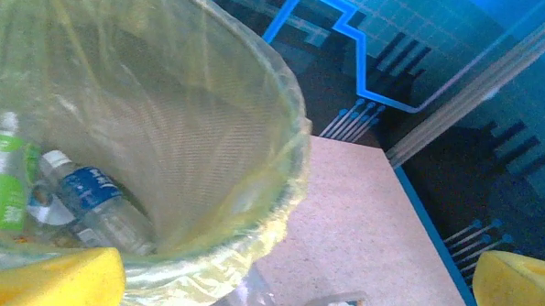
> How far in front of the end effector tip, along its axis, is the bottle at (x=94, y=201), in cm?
23 cm
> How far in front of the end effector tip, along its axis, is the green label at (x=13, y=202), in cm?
15 cm
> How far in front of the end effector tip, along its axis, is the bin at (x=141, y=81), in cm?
28 cm
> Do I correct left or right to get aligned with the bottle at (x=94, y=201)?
left
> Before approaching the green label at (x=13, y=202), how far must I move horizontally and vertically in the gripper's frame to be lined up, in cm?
left by 23 cm and down by 10 cm
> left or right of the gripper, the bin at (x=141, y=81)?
left
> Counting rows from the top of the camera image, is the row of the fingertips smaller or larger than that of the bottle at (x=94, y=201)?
larger
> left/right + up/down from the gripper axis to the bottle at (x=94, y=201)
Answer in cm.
left by 21 cm and down by 16 cm
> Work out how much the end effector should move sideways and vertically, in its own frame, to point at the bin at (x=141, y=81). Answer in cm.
left by 16 cm and down by 4 cm
